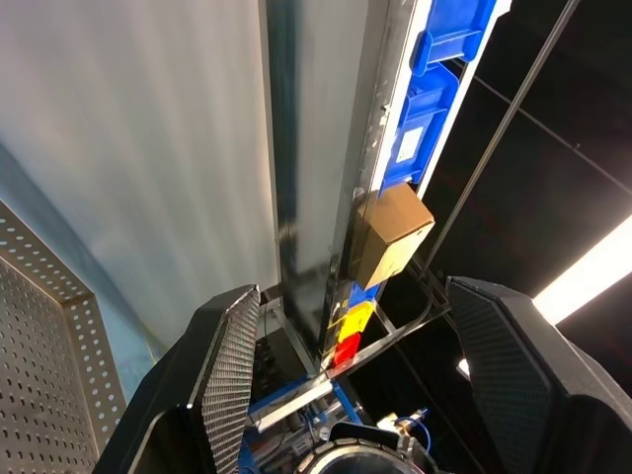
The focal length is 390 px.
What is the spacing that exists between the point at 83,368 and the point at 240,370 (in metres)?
0.55

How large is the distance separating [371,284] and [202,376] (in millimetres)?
799

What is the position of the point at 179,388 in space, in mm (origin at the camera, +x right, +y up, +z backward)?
(-23, -25, -65)

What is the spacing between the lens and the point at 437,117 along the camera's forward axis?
659 mm

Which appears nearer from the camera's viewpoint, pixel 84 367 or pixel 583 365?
pixel 583 365

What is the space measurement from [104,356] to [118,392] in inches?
2.29

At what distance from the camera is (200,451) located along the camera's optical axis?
67mm

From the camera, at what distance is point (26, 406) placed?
1.226 ft

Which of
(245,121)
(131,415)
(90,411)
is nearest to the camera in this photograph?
(131,415)

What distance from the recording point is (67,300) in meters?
0.57

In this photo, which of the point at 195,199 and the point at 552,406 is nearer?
the point at 552,406

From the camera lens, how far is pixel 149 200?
809 mm

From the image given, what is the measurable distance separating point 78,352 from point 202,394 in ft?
1.91

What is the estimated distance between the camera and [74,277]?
557 mm

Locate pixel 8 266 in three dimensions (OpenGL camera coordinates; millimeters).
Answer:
(-375, -30, -469)

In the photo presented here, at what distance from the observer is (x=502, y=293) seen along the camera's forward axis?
0.280ft

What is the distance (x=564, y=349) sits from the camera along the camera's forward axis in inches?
2.74
